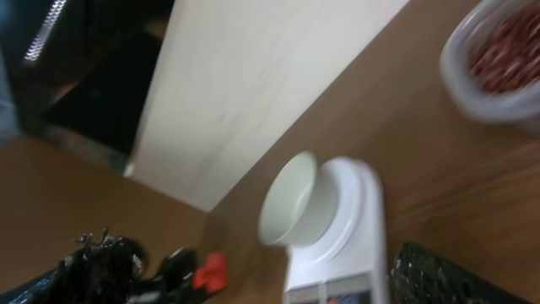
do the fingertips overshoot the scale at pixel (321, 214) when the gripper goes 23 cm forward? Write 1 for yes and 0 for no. 1
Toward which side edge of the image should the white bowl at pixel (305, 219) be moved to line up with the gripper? left
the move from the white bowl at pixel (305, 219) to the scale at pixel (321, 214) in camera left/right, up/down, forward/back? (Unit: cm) 2.0 cm to the right, 0.2 cm up, 1.0 cm forward
